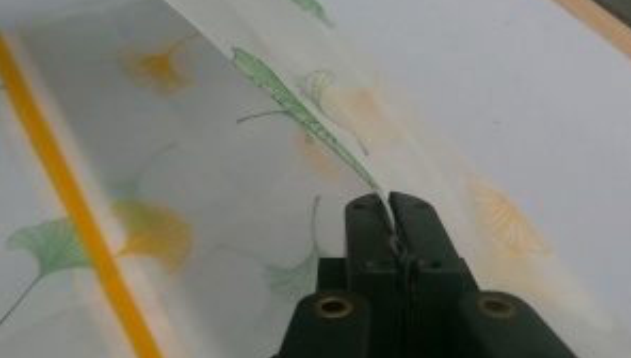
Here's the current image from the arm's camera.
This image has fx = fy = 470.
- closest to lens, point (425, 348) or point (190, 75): point (425, 348)
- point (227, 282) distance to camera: 22.8 cm
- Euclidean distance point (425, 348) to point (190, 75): 26.3 cm
